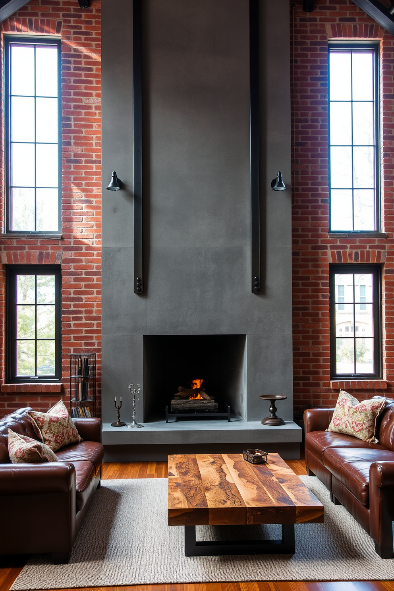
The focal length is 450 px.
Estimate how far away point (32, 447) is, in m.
2.799
